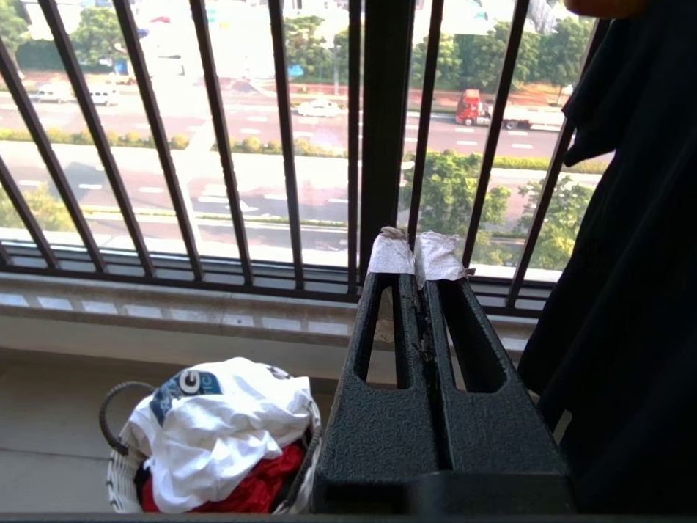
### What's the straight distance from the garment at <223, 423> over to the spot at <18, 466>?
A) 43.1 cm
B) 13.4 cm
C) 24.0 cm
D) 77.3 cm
D

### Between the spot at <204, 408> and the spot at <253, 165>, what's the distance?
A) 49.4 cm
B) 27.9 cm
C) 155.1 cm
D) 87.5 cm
A

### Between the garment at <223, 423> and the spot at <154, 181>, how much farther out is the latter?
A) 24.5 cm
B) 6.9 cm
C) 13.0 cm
A

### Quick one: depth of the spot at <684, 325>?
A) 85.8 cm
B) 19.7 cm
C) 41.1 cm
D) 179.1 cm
C

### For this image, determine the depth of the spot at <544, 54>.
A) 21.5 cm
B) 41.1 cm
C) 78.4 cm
C

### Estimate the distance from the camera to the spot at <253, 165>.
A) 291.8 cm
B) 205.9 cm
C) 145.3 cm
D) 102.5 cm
D

